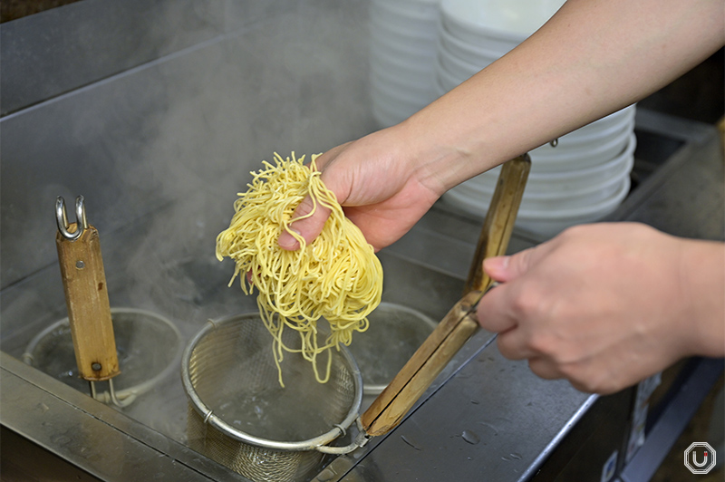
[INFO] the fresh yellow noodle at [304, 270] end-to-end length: 170 mm
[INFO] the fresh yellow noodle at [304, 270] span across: 107 mm
